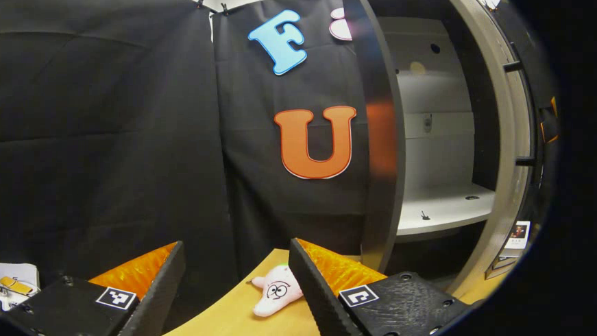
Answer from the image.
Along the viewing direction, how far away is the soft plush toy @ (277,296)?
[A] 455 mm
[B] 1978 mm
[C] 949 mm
[A] 455 mm
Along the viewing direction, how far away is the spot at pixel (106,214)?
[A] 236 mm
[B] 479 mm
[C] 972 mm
[B] 479 mm
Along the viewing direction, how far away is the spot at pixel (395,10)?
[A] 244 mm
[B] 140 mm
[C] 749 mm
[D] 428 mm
[D] 428 mm
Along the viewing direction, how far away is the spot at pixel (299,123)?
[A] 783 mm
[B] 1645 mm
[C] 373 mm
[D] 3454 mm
[A] 783 mm
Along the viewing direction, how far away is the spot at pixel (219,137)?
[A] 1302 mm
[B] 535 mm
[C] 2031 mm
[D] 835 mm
[D] 835 mm
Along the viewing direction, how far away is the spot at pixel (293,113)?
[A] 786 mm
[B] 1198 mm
[A] 786 mm
